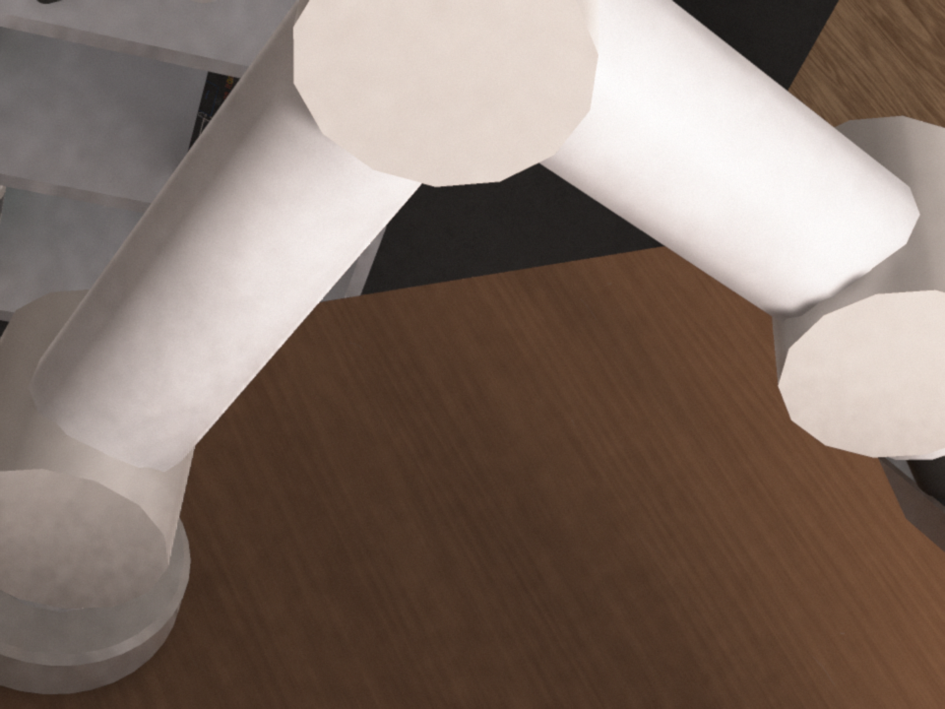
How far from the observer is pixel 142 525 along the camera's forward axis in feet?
2.514

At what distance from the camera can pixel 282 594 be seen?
938mm

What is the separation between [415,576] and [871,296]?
371 millimetres

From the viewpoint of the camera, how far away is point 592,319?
45.66 inches

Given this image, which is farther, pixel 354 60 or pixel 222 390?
pixel 222 390

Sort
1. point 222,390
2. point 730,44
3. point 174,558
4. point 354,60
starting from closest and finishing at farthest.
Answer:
point 354,60 → point 222,390 → point 174,558 → point 730,44

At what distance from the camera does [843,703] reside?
3.305ft

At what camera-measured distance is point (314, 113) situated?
23.37 inches

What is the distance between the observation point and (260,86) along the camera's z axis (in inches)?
25.17

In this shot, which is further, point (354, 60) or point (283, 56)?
point (283, 56)

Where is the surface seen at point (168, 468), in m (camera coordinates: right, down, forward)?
(-0.138, 0.052, 0.784)

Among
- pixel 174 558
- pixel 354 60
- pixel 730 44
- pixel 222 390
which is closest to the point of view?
pixel 354 60

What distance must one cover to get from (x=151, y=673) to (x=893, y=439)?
15.43 inches

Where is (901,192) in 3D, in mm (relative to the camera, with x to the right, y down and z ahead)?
(179, -68, 719)

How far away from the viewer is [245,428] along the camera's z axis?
1006 millimetres

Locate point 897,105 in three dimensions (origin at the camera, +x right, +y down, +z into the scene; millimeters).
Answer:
(476, -278, 1930)

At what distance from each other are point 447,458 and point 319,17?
50.6cm

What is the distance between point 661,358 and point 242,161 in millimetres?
554

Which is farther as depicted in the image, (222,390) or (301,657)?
(301,657)

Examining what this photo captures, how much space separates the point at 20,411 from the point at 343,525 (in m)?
0.259

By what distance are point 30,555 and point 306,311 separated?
18.7 centimetres

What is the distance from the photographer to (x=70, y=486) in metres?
0.749

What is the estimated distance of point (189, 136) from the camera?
1913 millimetres
